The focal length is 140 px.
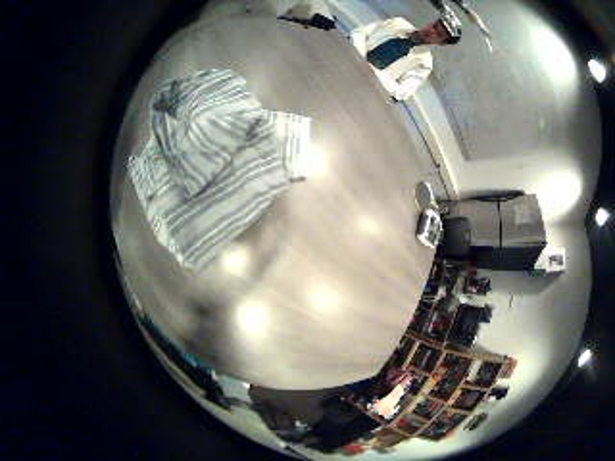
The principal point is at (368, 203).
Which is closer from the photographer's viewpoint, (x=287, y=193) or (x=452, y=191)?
(x=287, y=193)

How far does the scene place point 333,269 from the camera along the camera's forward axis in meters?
0.341

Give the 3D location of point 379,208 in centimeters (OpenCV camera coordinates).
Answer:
(3.6, 1.8, 48.0)

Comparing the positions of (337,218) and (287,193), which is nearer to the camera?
(287,193)

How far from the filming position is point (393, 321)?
48.0 centimetres

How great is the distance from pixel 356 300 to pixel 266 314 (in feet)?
0.822

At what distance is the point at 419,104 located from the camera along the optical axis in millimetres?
1394

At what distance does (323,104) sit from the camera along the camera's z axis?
0.362 m

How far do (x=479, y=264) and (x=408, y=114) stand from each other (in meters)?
2.260

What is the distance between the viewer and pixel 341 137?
0.396 metres

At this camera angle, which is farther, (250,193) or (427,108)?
(427,108)

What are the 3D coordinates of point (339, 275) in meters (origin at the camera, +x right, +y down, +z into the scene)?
(-0.078, 0.191, 0.350)

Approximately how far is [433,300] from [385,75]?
248.9 centimetres

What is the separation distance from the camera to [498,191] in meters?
1.564

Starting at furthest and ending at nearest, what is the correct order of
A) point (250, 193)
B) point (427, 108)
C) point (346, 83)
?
point (427, 108), point (346, 83), point (250, 193)

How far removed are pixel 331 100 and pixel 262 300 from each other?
554mm

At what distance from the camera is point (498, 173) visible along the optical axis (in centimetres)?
141.7

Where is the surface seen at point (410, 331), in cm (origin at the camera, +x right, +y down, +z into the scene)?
(57.8, 179.0, 153.6)

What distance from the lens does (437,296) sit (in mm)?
1639

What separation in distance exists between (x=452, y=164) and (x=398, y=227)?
65.65 inches

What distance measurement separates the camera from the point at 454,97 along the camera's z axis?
44.72 inches

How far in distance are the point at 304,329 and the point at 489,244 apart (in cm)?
187.8

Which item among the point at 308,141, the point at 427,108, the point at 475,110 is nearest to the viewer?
the point at 308,141
